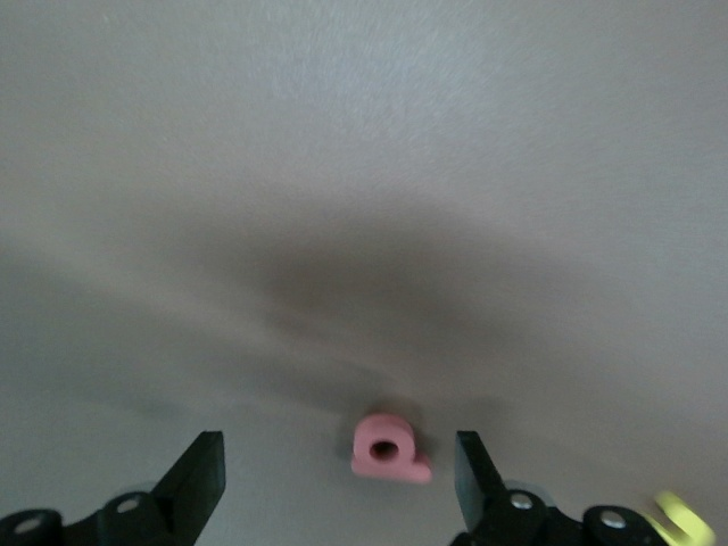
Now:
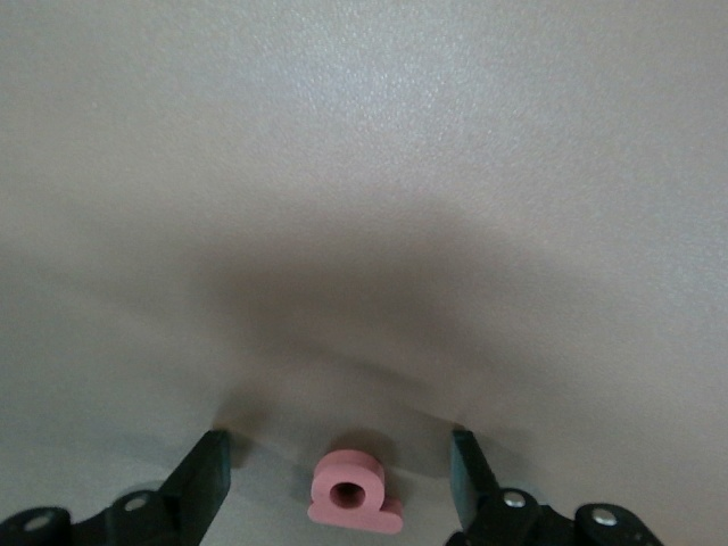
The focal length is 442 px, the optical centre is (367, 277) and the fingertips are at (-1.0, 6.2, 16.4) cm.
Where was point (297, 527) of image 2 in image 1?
[344, 479]
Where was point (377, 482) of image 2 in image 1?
[408, 440]
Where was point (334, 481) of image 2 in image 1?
[372, 440]
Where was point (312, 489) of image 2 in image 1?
[354, 446]
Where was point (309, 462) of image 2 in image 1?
[350, 423]
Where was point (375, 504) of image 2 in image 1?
[408, 458]
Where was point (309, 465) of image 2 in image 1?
[350, 426]
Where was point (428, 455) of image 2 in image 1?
[450, 417]
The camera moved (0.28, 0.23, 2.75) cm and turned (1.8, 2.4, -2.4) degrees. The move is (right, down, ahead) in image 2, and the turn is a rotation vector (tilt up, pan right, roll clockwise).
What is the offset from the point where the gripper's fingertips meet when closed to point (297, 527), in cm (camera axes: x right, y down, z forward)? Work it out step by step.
In image 1: (344, 479)
Lens distortion: small
With the camera's turn undone = (344, 479) rotated by (-1.8, -2.4, 2.4) degrees = (316, 495)
Shift in y = 495 - 527 = -32 px
Pixels from centre = 495 - 277 = 218 px
Depth = (focal length * move down - pixels from centre * move ahead) / shift = (442 * 0.23 - 218 * 2.75) / (-32) = (101.66 - 599.5) / (-32) = -497.84 / (-32) = 15.6 cm
Right of the camera = (x - centre x) * depth / focal length = (297 - 367) * 15.6 / 442 = -2.5 cm
Down from the camera = (y - centre y) * depth / focal length = (527 - 277) * 15.6 / 442 = 8.8 cm
Offset = (right, down, depth) - fingertips = (-2.5, 8.8, 15.6) - (-1.0, 6.2, 16.4) = (-1.5, 2.6, -0.8) cm
Between the fingers? no
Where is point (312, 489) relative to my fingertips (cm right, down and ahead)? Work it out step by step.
In image 1: (354, 446)
Lens distortion: small
With the camera's turn undone = (354, 446) rotated by (-1.8, -2.4, 2.4) degrees = (328, 461)
Shift in y = 461 - 489 = -28 px
Pixels from centre = 461 - 277 = 184 px
Depth = (focal length * move down - pixels from centre * move ahead) / shift = (442 * 0.23 - 184 * 2.75) / (-28) = (101.66 - 506) / (-28) = -404.34 / (-28) = 14.4 cm
Right of the camera = (x - centre x) * depth / focal length = (312 - 367) * 14.4 / 442 = -1.8 cm
Down from the camera = (y - centre y) * depth / focal length = (489 - 277) * 14.4 / 442 = 6.9 cm
Offset = (right, down, depth) - fingertips = (-1.8, 6.9, 14.4) - (-1.0, 6.2, 16.4) = (-0.8, 0.7, -2.0) cm
Between the fingers? yes
